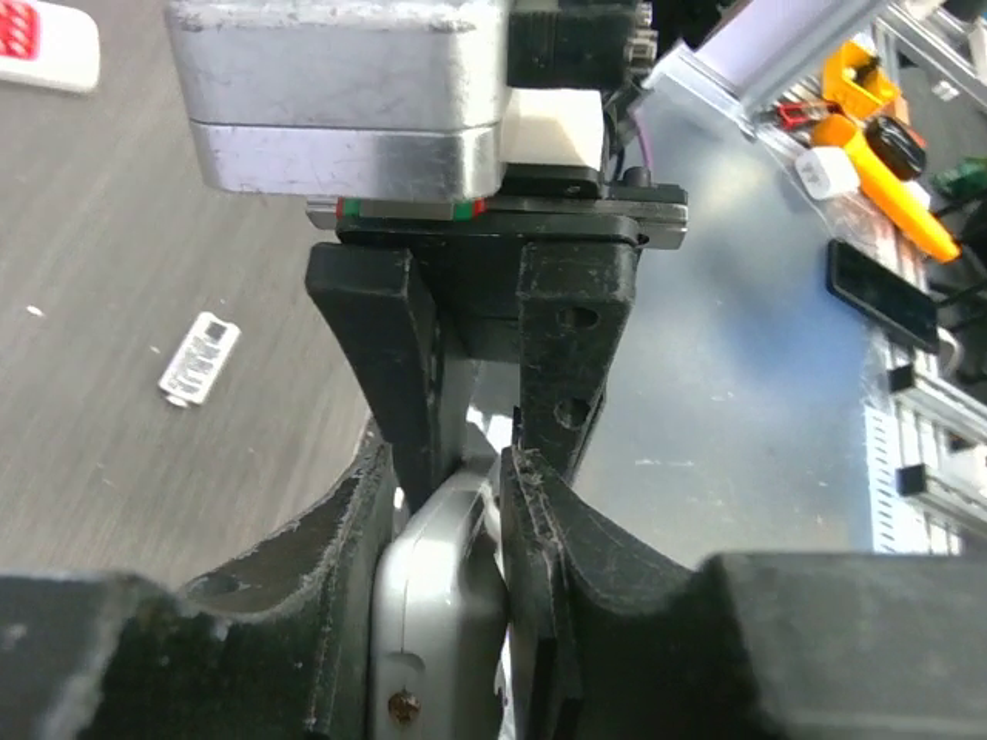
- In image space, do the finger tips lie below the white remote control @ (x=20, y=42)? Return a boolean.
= True
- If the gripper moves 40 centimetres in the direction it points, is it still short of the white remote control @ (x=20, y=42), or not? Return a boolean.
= False
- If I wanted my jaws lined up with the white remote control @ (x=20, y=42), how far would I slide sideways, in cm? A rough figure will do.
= left 26
